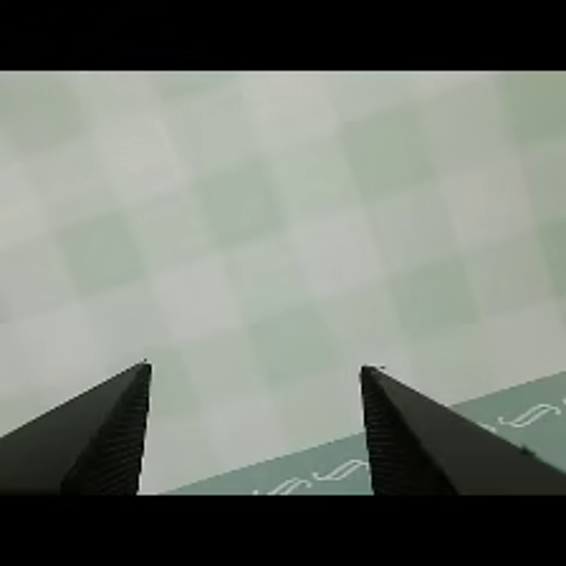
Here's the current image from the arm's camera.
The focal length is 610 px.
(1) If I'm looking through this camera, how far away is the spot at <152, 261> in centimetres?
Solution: 31.3
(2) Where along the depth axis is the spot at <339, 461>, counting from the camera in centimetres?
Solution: 33.1
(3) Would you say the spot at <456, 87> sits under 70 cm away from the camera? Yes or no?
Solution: Yes
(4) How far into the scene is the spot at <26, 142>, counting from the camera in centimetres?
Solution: 30.4
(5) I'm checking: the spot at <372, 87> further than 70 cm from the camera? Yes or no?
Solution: No
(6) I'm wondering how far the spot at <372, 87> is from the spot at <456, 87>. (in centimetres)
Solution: 4.0
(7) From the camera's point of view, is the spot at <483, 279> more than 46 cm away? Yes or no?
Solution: No
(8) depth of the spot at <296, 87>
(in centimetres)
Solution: 29.3
